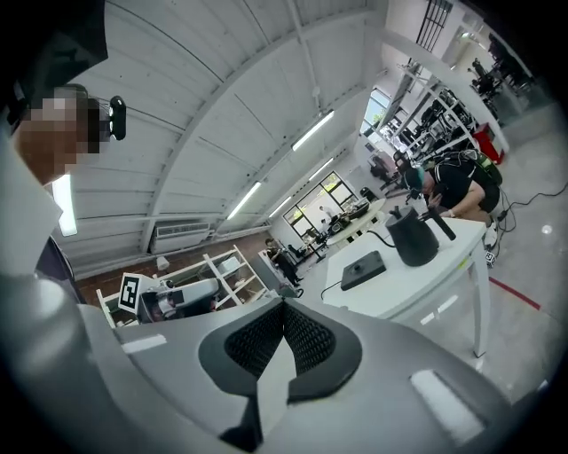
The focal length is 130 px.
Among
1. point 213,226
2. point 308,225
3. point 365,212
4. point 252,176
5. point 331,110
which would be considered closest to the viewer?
point 365,212

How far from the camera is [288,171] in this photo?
13.136 feet

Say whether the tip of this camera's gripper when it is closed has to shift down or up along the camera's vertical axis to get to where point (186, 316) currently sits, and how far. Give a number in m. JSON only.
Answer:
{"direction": "down", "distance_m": 0.098}

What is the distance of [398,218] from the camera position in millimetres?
314

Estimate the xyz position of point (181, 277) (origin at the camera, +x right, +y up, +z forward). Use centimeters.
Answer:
(-202.0, -91.1, 218.8)

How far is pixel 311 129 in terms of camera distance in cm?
222.5

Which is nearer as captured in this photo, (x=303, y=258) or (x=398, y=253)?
(x=398, y=253)

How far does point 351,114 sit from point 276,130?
2839 millimetres

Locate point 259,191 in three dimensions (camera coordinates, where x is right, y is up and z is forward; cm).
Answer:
(-74.1, 119.3, 389.8)

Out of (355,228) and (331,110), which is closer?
(355,228)

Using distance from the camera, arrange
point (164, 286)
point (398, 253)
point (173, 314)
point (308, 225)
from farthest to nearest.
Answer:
point (308, 225)
point (398, 253)
point (164, 286)
point (173, 314)

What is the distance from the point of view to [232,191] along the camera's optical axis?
2988mm

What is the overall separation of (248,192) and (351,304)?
282.4 cm

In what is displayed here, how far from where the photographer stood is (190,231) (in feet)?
8.291

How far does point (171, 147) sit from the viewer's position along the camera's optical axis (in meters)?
1.238

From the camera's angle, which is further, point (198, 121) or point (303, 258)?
point (303, 258)

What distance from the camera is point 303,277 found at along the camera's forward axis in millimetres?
4065

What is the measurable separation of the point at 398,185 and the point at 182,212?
4710 mm

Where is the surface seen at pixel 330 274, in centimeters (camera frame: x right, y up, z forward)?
(28.1, -26.0, 77.3)

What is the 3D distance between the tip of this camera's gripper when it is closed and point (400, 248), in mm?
411

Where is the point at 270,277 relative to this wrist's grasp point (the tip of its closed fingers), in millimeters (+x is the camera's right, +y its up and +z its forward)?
(-445, -1408, 4070)

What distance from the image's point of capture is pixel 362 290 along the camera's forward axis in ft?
1.385

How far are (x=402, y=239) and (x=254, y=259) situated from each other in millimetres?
4335

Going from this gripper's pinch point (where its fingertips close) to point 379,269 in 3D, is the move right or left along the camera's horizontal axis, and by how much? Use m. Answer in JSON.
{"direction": "right", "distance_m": 0.352}

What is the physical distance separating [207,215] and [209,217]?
0.883 feet

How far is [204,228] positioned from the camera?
291.3 centimetres

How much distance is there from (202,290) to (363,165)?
6447 millimetres
